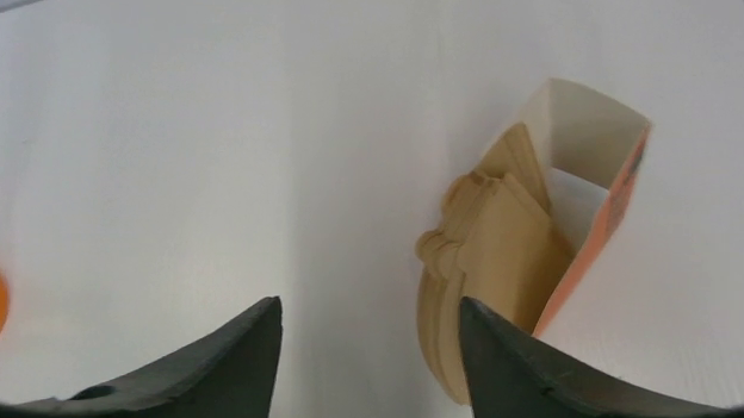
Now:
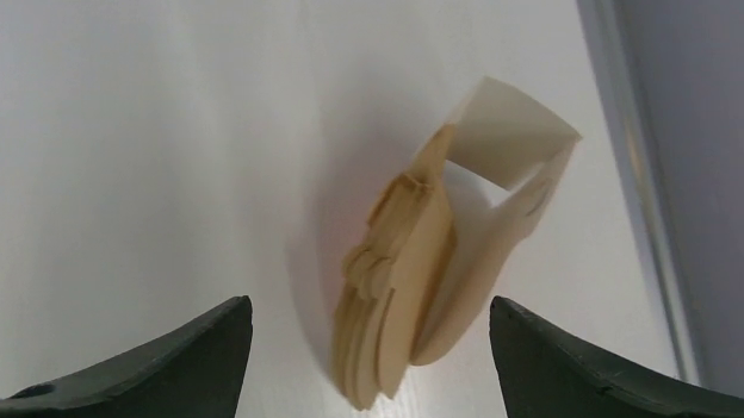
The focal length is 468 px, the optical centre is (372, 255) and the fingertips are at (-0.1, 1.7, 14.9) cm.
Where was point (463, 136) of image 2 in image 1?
[558, 141]
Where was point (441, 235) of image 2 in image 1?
[536, 233]
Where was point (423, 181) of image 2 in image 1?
[495, 176]
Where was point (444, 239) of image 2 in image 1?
[543, 239]
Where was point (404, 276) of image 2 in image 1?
[480, 263]
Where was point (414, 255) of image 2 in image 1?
[491, 244]
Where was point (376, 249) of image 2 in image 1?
[446, 234]
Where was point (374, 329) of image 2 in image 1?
[451, 310]
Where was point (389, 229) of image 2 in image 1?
[457, 216]
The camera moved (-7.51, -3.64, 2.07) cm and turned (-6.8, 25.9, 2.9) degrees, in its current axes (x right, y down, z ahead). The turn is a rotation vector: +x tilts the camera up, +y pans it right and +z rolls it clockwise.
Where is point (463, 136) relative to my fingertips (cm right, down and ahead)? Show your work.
In image 1: (558, 141)
Lens distortion: small
With the camera's turn undone = (558, 141) rotated by (6.8, -25.9, -2.9) degrees = (333, 85)
Shift in x = 333 - 463 = -130 px
Pixels from centre = 333 - 372 = -39 px
Depth = (focal length * move right - pixels from centre * move ahead) / shift = (468 * (-7.51) - (-39) * 2.07) / (-130) = (-3514.68 - (-80.73)) / (-130) = -3433.95 / (-130) = 26.4 cm
Right of the camera = (x - centre x) * depth / focal length = (463 - 372) * 26.4 / 468 = 5.1 cm
Down from the camera = (y - centre y) * depth / focal length = (136 - 255) * 26.4 / 468 = -6.7 cm
From the fingertips = (right, down, depth) - fingertips = (5.1, -6.7, 26.4) - (-0.1, 1.7, 14.9) = (5.2, -8.4, 11.5) cm
Is that point where the fingertips would close? no
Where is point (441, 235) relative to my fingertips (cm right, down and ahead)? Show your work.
In image 1: (536, 233)
Lens distortion: small
With the camera's turn undone = (536, 233) rotated by (6.8, -25.9, -2.9) degrees = (316, 176)
Shift in x = 316 - 441 = -125 px
Pixels from centre = 316 - 372 = -56 px
Depth = (focal length * move right - pixels from centre * move ahead) / shift = (468 * (-7.51) - (-56) * 2.07) / (-125) = (-3514.68 - (-115.92)) / (-125) = -3398.76 / (-125) = 27.2 cm
Right of the camera = (x - centre x) * depth / focal length = (441 - 372) * 27.2 / 468 = 4.0 cm
Down from the camera = (y - centre y) * depth / focal length = (235 - 255) * 27.2 / 468 = -1.2 cm
From the fingertips = (right, down, depth) - fingertips = (4.0, -1.2, 27.2) - (-0.1, 1.7, 14.9) = (4.1, -2.9, 12.3) cm
Is that point where the fingertips would close? no
